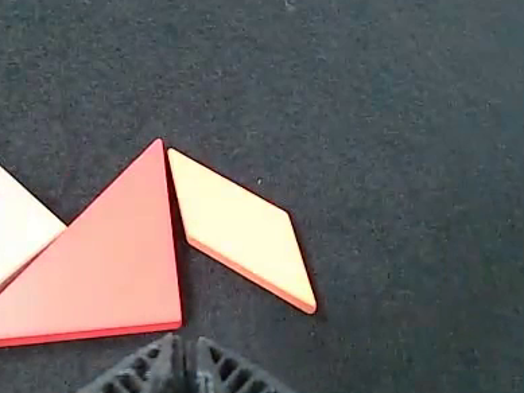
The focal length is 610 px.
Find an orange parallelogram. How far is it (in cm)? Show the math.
Pixel: (244, 237)
Endpoints: (222, 263), (260, 198)
Span in pixels = sqrt((260 - 222)^2 + (263 - 198)^2) = 75 px
Real span ≈ 2.7 cm
Distance = focal length * real span / span in pixels = 610 * 2.7 / 75 = 22.0 cm
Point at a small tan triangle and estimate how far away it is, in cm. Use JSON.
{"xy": [14, 222], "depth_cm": 20.2}
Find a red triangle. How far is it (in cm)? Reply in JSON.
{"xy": [93, 271], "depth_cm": 19.8}
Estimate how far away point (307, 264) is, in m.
0.21
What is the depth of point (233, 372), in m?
0.12
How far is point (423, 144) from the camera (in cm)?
22.9
